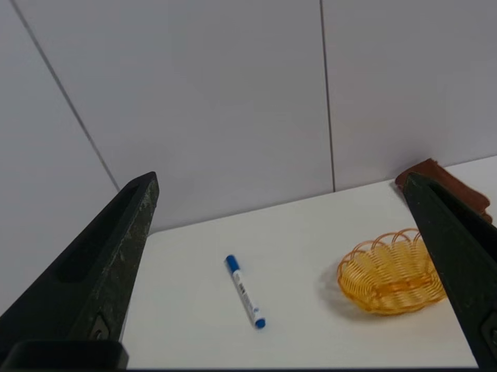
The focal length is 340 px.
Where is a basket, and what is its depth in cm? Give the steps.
Position in the image: (389, 282)
Endpoints: (372, 240), (402, 313)
Apparent size = sqrt((402 - 372)**2 + (313 - 240)**2) = 79 px
Actual size ~ 10.5 cm
Distance from the camera = focal length * actual size / apparent size = 340 * 10.5 / 79 = 45.2 cm
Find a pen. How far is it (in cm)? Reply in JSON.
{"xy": [252, 309], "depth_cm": 49.6}
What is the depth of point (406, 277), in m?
0.474
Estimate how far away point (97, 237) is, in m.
0.089
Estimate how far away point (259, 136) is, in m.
0.593
